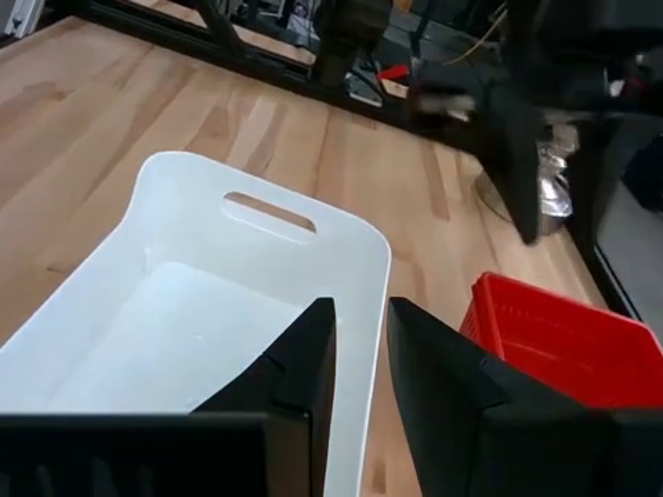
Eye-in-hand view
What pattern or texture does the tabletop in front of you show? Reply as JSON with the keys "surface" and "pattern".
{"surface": "tabletop", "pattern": "wood grain"}

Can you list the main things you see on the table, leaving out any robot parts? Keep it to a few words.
White bin, red basket, shiny silver object

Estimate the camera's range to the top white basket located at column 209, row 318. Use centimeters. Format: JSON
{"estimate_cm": 28.4}

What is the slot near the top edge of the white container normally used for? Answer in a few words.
Gripping and carrying it

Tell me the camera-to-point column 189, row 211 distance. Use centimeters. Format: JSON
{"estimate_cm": 26.5}

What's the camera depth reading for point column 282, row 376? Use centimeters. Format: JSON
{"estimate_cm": 6.9}

